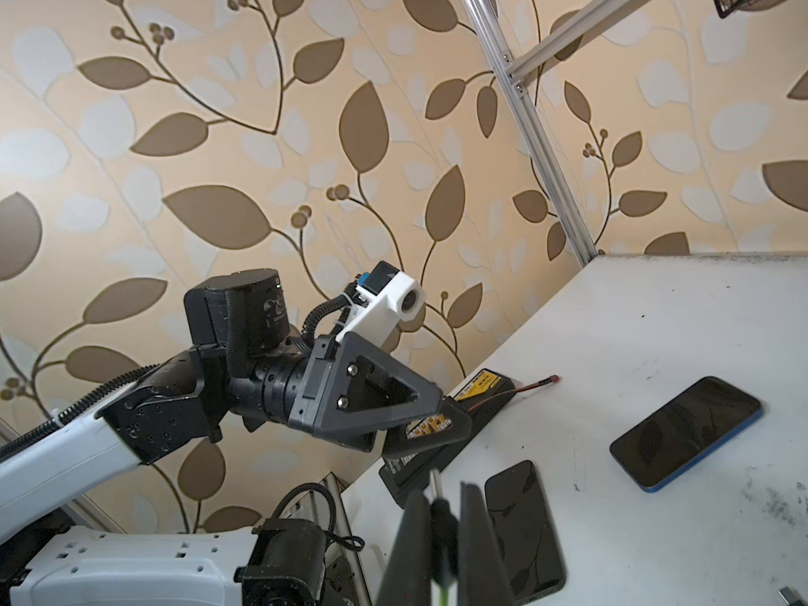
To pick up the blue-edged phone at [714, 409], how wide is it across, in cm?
6.5

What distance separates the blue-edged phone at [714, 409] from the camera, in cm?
40.7

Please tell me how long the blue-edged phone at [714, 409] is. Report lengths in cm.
14.7

